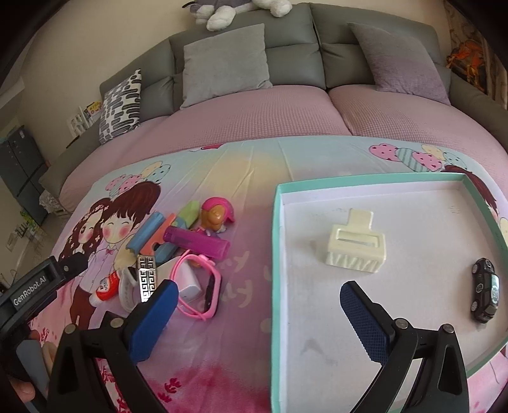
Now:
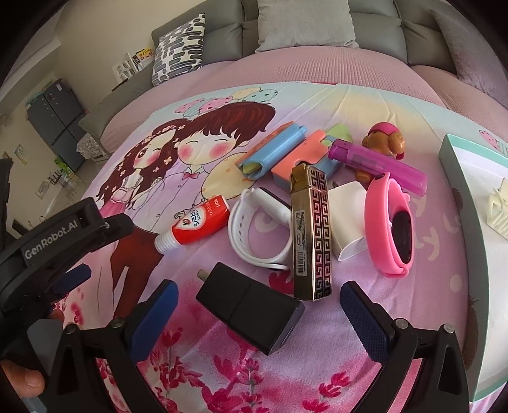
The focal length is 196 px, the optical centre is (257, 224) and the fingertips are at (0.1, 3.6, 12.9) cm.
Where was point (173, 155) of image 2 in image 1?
[100, 234]
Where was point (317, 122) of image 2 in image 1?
[182, 199]
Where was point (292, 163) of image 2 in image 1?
[150, 246]
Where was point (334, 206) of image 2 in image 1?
[160, 276]
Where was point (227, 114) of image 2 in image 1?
[132, 197]
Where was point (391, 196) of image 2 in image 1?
[200, 263]
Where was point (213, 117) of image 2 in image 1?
[124, 199]
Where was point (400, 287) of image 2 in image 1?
[211, 328]
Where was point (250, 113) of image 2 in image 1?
[145, 196]
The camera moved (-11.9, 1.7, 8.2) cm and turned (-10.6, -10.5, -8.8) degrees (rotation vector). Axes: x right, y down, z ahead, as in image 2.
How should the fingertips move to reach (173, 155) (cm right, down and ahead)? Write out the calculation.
In image 1: (100, 234)
Lens distortion: too large to triangulate
Depth: about 24.3 cm
Right of the camera: about -11.7 cm
Down from the camera: about -9.7 cm
From the fingertips = (right, down, depth) - fingertips = (-11.7, -9.7, 24.3) - (0.1, 3.6, 12.9) = (-11.8, -13.3, 11.4) cm
Between the fingers? no
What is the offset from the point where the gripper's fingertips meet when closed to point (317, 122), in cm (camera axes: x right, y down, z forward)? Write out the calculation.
In image 1: (182, 199)
Lens distortion: too large to triangulate
Depth: about 20.0 cm
Right of the camera: about 7.0 cm
Down from the camera: about -12.0 cm
From the fingertips = (right, down, depth) - fingertips = (7.0, -12.0, 20.0) - (0.1, 3.6, 12.9) = (6.9, -15.6, 7.1) cm
Between the fingers? no
